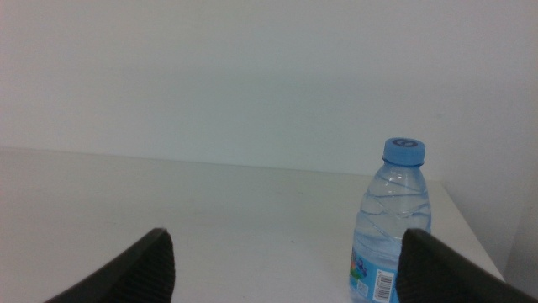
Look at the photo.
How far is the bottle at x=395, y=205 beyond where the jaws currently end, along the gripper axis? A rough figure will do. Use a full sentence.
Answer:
To be level with the bottle at x=395, y=205, the gripper must still advance 18 centimeters.
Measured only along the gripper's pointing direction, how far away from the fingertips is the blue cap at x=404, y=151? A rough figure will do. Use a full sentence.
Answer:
The blue cap at x=404, y=151 lies ahead of the gripper tips, along the gripper axis, by 18 centimeters.
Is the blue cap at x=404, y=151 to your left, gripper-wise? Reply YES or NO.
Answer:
NO
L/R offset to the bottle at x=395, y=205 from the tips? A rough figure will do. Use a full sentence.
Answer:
The lateral move that lines the hand up with the bottle at x=395, y=205 is 10 centimeters to the right.
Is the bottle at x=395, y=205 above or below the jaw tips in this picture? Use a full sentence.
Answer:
The bottle at x=395, y=205 appears above the jaw tips in the picture.
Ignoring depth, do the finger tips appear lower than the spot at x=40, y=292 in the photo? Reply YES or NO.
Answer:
NO.
